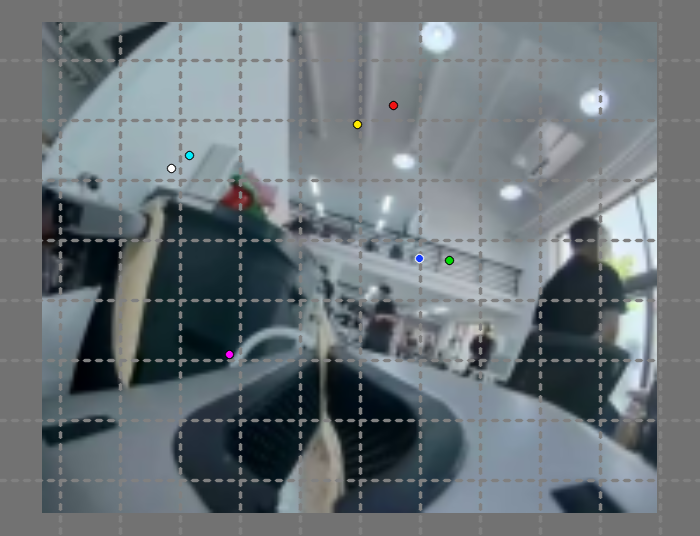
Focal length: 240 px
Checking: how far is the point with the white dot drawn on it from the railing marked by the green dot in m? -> 7.07m
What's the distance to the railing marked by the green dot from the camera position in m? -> 6.73m
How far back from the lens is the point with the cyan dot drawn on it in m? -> 0.63m
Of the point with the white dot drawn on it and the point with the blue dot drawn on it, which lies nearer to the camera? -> the point with the white dot drawn on it
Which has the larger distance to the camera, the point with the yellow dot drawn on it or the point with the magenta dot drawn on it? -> the point with the yellow dot drawn on it
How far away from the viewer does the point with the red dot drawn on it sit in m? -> 5.30m
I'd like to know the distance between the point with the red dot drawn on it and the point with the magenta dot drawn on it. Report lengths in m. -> 6.67m
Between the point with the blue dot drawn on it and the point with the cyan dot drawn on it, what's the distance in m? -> 6.67m
